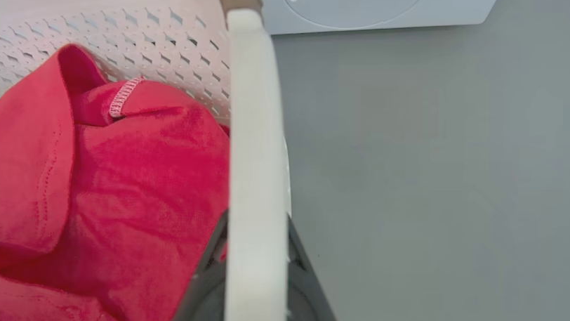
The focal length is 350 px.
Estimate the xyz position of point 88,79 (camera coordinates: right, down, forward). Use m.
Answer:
(-0.103, -0.042, 0.169)

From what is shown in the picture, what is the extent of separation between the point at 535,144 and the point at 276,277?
0.639 ft

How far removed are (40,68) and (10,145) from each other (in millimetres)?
42

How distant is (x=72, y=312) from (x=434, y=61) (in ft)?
0.786

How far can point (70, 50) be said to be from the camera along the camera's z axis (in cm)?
15.5

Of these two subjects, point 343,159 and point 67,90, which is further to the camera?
point 343,159

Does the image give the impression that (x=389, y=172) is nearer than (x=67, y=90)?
No

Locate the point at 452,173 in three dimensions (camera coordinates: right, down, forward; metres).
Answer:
(0.094, 0.007, 0.203)

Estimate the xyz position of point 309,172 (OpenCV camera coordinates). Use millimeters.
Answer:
(15, 8, 220)

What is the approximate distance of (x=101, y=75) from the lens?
170 mm

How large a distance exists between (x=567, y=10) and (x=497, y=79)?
56 mm

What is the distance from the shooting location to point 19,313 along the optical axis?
0.144 meters

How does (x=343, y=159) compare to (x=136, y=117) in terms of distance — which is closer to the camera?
(x=136, y=117)

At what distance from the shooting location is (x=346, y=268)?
8.11 inches

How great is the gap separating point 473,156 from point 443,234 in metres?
0.047

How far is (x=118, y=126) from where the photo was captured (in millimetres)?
166

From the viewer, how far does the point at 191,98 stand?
175 millimetres

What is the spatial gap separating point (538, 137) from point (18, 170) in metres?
0.273

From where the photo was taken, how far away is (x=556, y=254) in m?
0.186

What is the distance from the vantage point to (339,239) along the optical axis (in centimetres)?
21.0

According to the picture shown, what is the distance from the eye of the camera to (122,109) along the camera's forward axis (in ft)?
0.552
